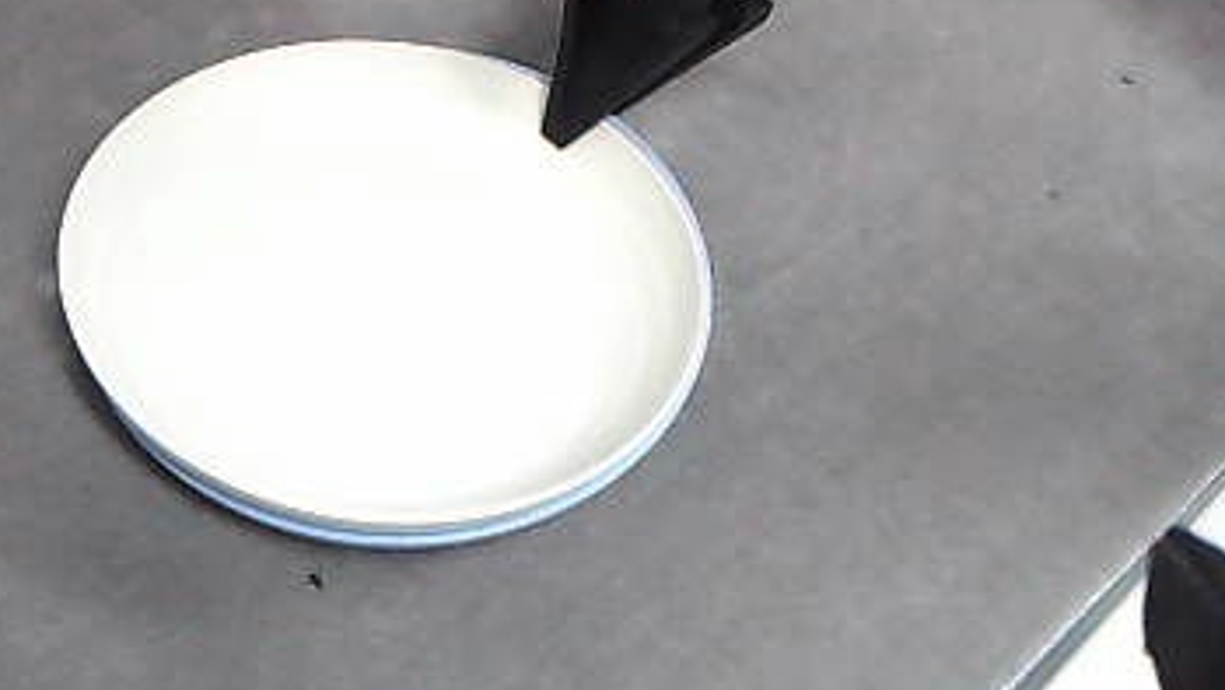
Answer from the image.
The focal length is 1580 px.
For a two-finger grasp, how wide is the white plate, in centimeters?
Around 20.9 centimetres, I'd say.
What's the depth to the white plate, in centimeters?
Somewhere near 52.7 centimetres.
